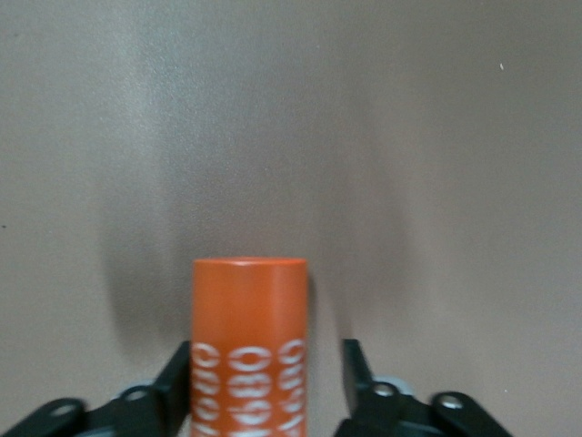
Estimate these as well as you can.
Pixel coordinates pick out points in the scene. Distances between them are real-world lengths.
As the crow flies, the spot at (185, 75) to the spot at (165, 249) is 83 millimeters.
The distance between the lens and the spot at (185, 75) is 166 millimeters.
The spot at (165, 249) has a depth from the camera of 159 millimeters.
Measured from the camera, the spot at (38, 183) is 155 millimeters away.
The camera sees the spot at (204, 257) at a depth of 160 millimeters.
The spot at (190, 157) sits 163 millimeters from the camera.
